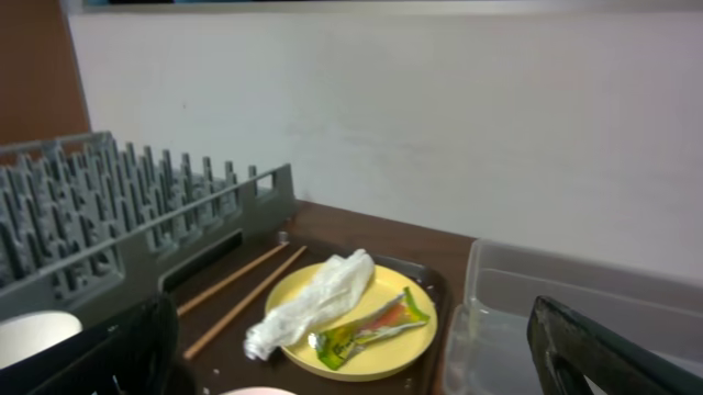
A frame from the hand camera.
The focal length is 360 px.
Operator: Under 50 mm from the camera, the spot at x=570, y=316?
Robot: no
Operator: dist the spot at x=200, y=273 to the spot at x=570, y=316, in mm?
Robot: 450 mm
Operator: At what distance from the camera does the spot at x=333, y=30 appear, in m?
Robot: 0.612 m
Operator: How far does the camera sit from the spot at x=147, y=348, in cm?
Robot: 8.3 cm
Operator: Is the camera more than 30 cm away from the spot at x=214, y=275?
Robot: yes
